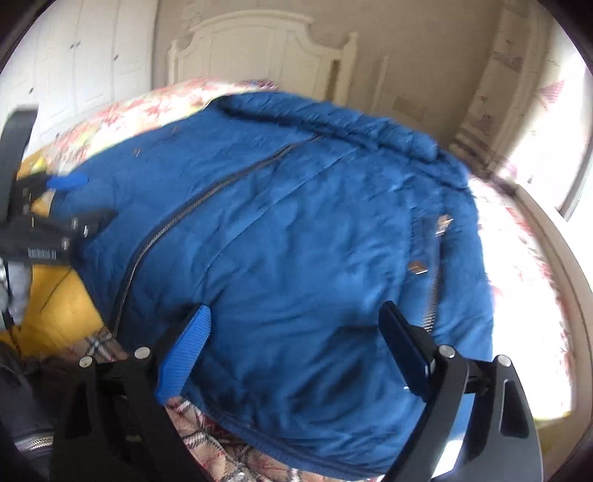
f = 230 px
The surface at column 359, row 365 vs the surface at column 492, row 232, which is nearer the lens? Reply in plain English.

Checking the surface at column 359, row 365 against the surface at column 492, row 232, the one with less depth is the surface at column 359, row 365.

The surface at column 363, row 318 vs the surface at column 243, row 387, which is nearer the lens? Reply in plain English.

Checking the surface at column 363, row 318 against the surface at column 243, row 387, the one with less depth is the surface at column 243, row 387.

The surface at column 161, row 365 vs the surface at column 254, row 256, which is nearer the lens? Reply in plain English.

Checking the surface at column 161, row 365 against the surface at column 254, row 256, the one with less depth is the surface at column 161, row 365.

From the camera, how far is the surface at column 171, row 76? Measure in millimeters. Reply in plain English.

Looking through the camera, the surface at column 171, row 76 is about 1391 mm away.

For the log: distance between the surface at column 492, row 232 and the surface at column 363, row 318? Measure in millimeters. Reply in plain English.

The surface at column 492, row 232 and the surface at column 363, row 318 are 306 mm apart.

